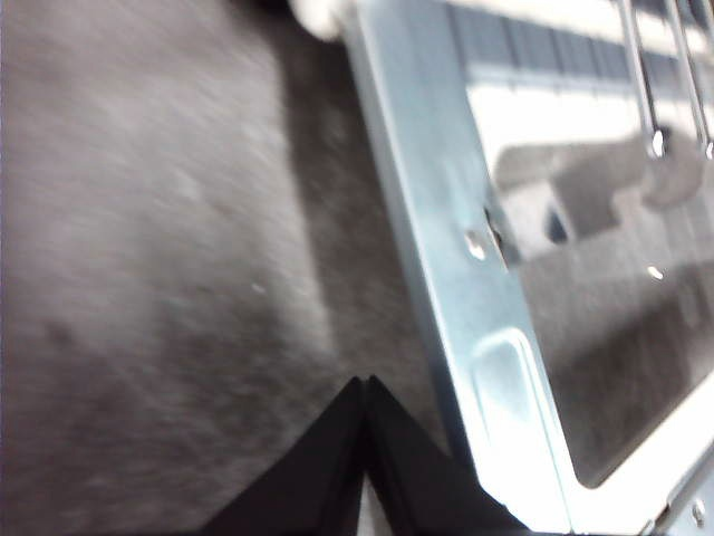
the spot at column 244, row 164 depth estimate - 5 inches.
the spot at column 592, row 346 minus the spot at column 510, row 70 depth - 2 inches.
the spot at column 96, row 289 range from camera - 4 inches.
